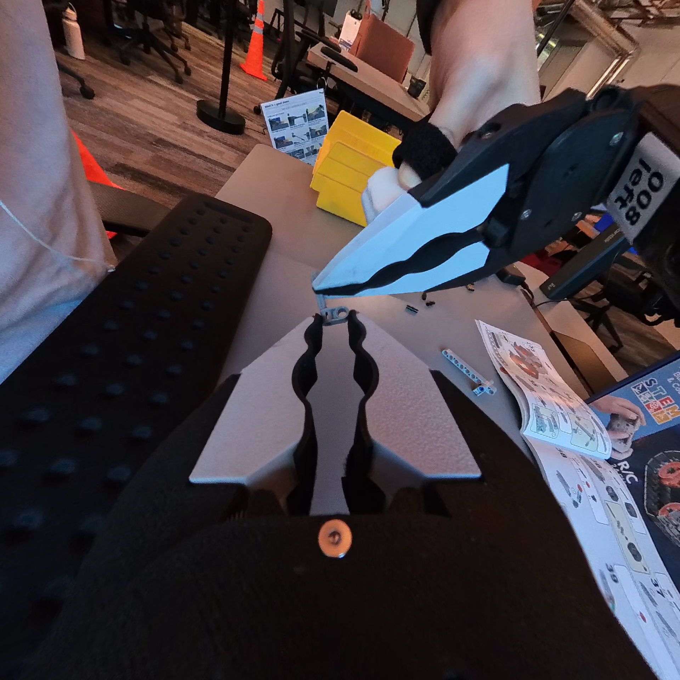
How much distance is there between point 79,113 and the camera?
5.437 ft

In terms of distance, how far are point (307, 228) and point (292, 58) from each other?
5.723 ft

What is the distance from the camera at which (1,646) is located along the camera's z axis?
3.92 inches

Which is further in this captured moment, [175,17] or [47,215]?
[175,17]

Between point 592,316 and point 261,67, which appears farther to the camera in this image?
point 261,67

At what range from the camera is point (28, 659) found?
0.329 ft

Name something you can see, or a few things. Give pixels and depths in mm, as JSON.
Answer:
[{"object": "thin grey pin", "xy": [321, 300], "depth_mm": 154}, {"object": "picture card", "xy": [296, 125], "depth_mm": 1330}]

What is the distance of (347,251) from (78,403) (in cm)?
16.3

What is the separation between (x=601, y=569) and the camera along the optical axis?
237mm

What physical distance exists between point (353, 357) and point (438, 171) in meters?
0.18

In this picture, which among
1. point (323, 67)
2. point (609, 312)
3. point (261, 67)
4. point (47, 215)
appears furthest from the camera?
point (261, 67)

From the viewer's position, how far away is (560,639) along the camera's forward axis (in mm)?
40

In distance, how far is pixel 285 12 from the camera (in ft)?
4.57

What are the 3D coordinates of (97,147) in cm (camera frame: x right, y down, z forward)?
(-129.5, -103.1, 152.6)

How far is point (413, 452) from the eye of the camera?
69 millimetres

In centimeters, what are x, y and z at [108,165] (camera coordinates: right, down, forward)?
(-119.2, -89.5, 146.7)

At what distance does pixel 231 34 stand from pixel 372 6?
488.9 centimetres

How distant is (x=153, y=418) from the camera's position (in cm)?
16.3
